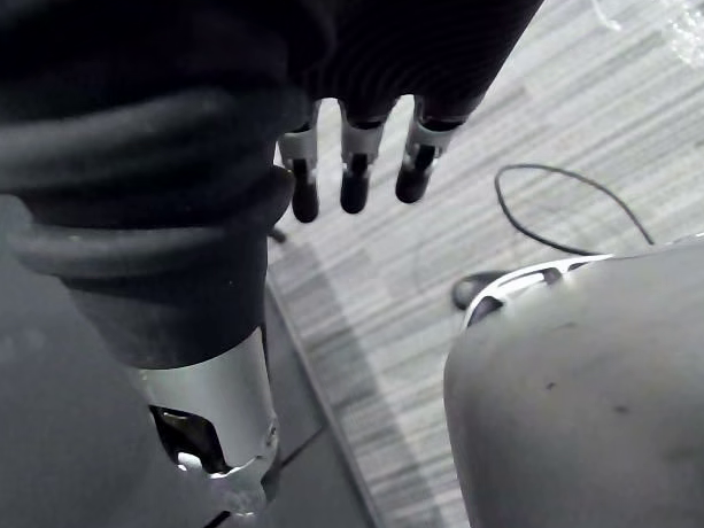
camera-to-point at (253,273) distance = 6.4 cm.
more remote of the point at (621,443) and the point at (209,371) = The point at (621,443).
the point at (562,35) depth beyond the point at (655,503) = 51.4 cm.
